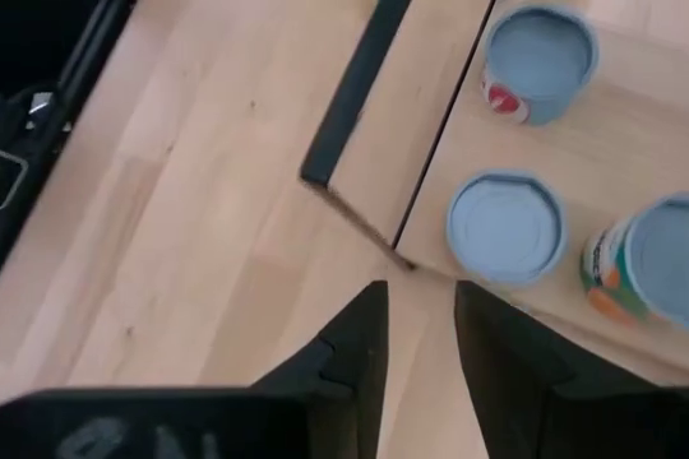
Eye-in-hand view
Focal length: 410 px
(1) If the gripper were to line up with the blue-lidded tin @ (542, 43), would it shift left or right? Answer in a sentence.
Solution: The side of the gripper that the blue-lidded tin @ (542, 43) is on is the right.
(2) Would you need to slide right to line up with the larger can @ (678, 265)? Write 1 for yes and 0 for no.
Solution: 1
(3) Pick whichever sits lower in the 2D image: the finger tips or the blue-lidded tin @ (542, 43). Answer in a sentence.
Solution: The finger tips are lower in the 2D image.
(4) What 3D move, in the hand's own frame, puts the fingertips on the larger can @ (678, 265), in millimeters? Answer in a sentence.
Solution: Move 123 millimetres to the right, 25 millimetres down and 72 millimetres forward.
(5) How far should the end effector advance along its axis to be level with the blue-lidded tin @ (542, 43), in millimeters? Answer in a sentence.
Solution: To be level with the blue-lidded tin @ (542, 43), the gripper must still advance 174 millimetres.
